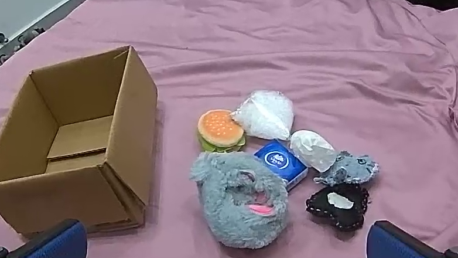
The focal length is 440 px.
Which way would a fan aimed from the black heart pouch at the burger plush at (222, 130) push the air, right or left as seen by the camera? left
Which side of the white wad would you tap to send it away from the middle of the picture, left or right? left
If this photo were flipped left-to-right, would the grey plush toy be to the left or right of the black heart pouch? right
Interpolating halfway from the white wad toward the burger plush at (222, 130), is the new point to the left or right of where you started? left
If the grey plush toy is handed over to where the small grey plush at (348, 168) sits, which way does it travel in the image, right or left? right
